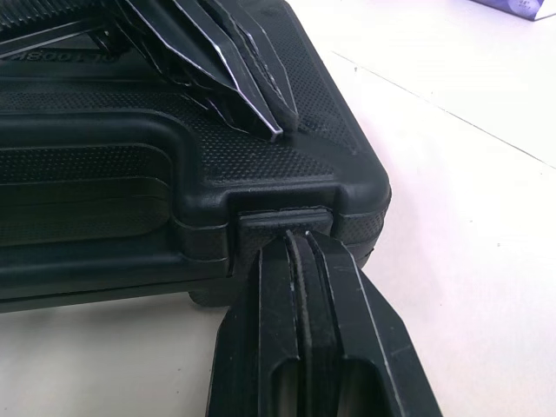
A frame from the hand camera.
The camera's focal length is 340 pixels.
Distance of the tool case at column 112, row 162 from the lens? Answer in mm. 107 mm
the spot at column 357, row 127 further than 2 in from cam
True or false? true
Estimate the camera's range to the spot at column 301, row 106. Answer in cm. 11.9 cm
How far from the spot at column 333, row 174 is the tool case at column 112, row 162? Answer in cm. 6.9 cm
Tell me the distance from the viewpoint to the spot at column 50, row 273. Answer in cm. 9.0 cm
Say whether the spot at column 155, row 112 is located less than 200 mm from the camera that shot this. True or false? true
